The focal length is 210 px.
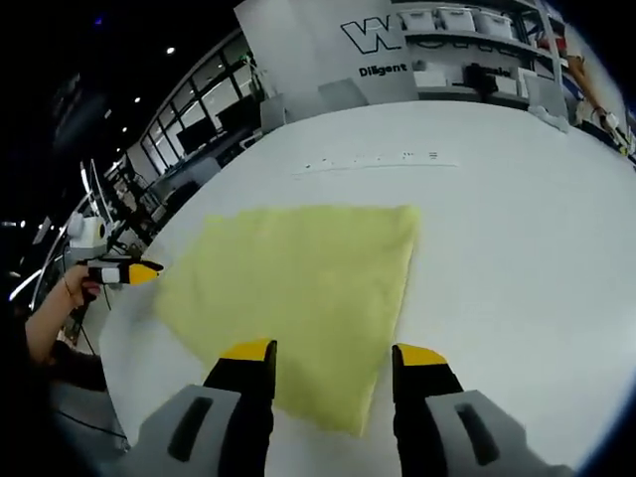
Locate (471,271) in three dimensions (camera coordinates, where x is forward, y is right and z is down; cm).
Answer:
(14.4, 11.7, 1.9)

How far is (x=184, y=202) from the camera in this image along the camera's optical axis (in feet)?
6.819

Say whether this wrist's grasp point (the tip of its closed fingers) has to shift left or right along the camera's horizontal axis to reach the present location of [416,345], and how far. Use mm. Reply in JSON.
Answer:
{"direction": "right", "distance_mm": 48}

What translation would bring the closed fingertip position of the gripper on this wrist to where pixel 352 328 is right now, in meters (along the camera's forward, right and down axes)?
(0.017, 0.005, 0.003)

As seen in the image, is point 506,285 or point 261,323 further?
point 261,323

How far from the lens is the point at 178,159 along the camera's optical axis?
12.944ft

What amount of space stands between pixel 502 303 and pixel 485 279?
0.084 ft

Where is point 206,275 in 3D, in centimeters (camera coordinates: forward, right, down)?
(24.4, -16.5, 3.5)

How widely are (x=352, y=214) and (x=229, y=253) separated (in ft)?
0.551

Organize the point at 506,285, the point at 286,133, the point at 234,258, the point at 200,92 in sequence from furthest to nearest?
the point at 200,92
the point at 286,133
the point at 234,258
the point at 506,285

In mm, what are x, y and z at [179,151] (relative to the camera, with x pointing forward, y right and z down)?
(3776, -3714, -2419)

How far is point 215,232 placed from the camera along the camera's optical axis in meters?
0.318

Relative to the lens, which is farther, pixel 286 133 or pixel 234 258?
pixel 286 133

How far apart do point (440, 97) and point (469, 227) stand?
6.286 feet

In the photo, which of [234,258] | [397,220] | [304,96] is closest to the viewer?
[397,220]

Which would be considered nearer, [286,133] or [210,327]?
[210,327]

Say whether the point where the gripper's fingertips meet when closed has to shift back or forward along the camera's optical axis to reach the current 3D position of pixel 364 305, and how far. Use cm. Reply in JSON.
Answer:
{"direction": "forward", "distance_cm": 2.4}

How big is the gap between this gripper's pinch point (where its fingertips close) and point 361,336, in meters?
0.018

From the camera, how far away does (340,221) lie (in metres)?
0.231

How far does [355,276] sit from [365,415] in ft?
0.355

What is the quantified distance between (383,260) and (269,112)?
7.138ft

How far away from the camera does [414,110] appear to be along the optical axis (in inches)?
20.47

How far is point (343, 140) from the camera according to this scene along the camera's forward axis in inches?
17.41

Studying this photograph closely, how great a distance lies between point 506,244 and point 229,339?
277mm

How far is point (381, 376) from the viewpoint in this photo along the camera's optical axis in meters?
0.116

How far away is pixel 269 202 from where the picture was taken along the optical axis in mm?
332

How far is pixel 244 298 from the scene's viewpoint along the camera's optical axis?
0.649 feet
